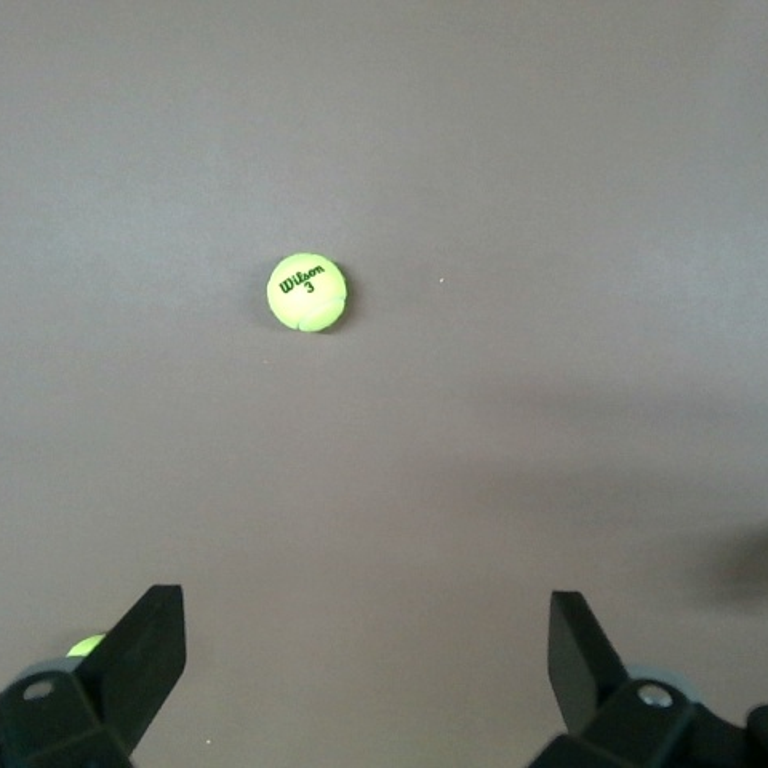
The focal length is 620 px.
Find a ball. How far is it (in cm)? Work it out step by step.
Pixel: (309, 295)
Edges: (266, 292), (348, 292)
Apparent size = 348 − 266 = 82 px
Actual size ≈ 7.0 cm
Depth = focal length × actual size / apparent size = 620 × 7.0 / 82 = 52.9 cm
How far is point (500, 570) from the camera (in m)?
0.62
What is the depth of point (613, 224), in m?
0.58
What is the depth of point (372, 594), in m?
0.62
